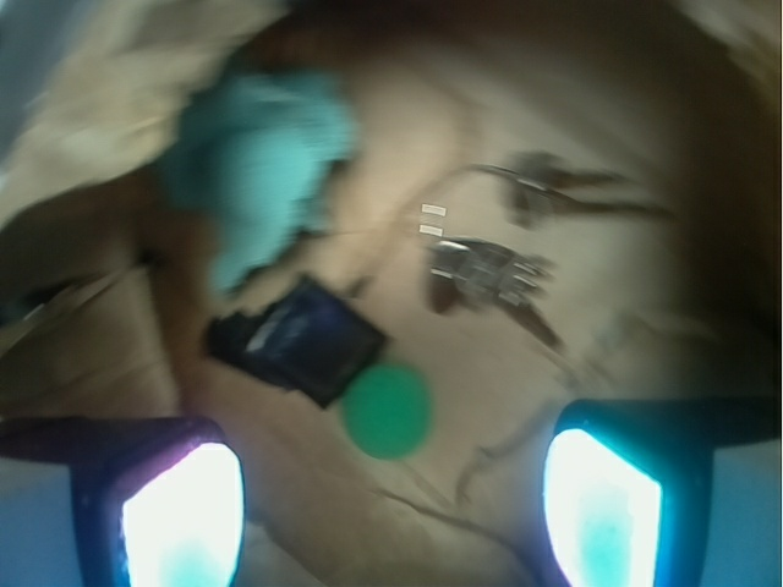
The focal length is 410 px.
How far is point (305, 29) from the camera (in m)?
0.179
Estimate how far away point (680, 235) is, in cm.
16.1
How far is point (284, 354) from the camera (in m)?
0.167
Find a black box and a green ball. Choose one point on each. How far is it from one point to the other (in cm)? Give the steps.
Black box: pixel (295, 339), depth ~ 16.7 cm
Green ball: pixel (387, 411), depth ~ 17.2 cm
Offset across the image ~ 4.9 cm
Depth offset = 17.2 - 16.7 = 0.5 cm
Total distance = sqrt(offset across the image**2 + depth offset**2) = sqrt(4.9**2 + 0.5**2) = 4.9 cm
